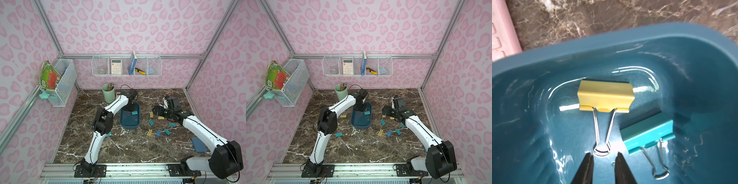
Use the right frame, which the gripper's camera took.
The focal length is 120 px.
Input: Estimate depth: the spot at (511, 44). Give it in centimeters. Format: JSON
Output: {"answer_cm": 9.0}
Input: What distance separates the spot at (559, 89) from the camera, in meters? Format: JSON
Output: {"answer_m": 0.113}
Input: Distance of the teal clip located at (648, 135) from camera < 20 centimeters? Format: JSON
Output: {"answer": true}
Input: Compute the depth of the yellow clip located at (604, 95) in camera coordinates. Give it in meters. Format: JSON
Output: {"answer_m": 0.103}
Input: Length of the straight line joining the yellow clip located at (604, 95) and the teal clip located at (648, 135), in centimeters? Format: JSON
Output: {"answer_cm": 5.9}
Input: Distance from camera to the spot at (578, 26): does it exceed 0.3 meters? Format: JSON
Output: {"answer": false}
